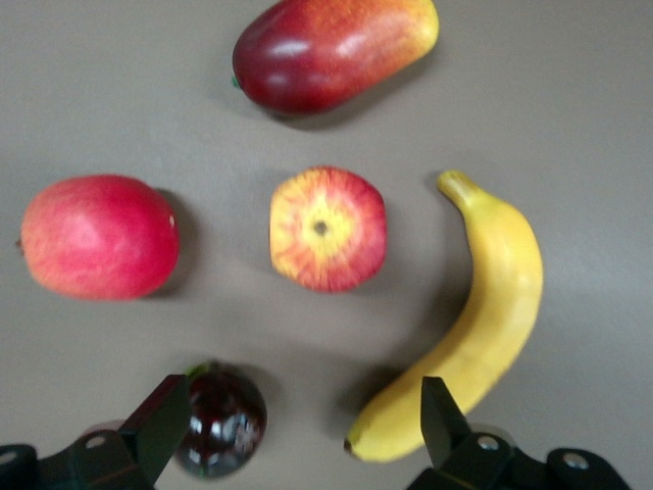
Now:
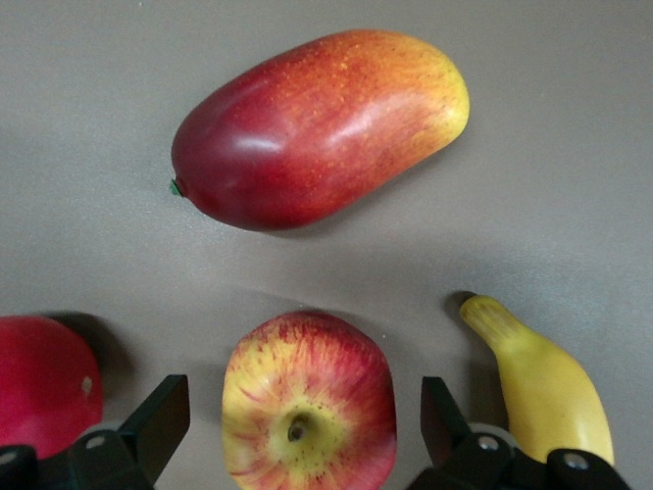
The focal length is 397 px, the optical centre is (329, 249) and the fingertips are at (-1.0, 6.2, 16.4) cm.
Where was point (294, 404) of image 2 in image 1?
[318, 208]
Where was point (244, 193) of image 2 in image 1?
[283, 80]
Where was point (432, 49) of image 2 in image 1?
out of view
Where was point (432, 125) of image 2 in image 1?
[410, 33]
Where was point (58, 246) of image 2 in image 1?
[144, 138]
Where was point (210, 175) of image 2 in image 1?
[261, 66]
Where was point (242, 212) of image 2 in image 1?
[281, 95]
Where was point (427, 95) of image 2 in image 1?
[406, 11]
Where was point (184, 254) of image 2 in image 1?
[236, 143]
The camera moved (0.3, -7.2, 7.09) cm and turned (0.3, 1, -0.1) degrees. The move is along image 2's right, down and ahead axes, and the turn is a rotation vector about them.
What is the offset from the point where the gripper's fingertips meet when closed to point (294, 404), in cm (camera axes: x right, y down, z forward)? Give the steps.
Same point in image 1: (318, 208)
Lens distortion: small
Corrected for the turn = (318, 208) rotated by (-0.3, -1, 0.1) degrees = (311, 210)
Disparity in y = 210 - 404 = -194 px
Pixels from centre = 210 - 249 = -39 px
Depth = (focal length * move down - pixels from centre * move ahead) / disparity = (397 * (-7.2) - (-39) * 7.09) / (-194) = (-2858.4 - (-276.51)) / (-194) = -2581.89 / (-194) = 13.3 cm
Right of the camera = (x - centre x) * depth / focal length = (294 - 329) * 13.3 / 397 = -1.2 cm
Down from the camera = (y - centre y) * depth / focal length = (404 - 249) * 13.3 / 397 = 5.2 cm
Offset = (right, down, depth) - fingertips = (-1.2, 5.2, 13.3) - (-1.0, 6.2, 16.4) = (-0.2, -1.0, -3.1) cm
Between the fingers? maybe
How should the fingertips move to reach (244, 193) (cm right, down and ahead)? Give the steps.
Same point in image 1: (283, 80)
Lens distortion: small
Corrected for the turn = (283, 80) rotated by (-0.3, -1, 0.1) degrees = (276, 82)
Disparity in y = 82 - 193 = -111 px
Pixels from centre = 82 - 249 = -167 px
Depth = (focal length * move down - pixels from centre * move ahead) / disparity = (397 * (-7.2) - (-167) * 7.09) / (-111) = (-2858.4 - (-1184.03)) / (-111) = -1674.37 / (-111) = 15.1 cm
Right of the camera = (x - centre x) * depth / focal length = (244 - 329) * 15.1 / 397 = -3.2 cm
Down from the camera = (y - centre y) * depth / focal length = (193 - 249) * 15.1 / 397 = -2.1 cm
Offset = (right, down, depth) - fingertips = (-3.2, -2.1, 15.1) - (-1.0, 6.2, 16.4) = (-2.2, -8.3, -1.3) cm
Between the fingers? no
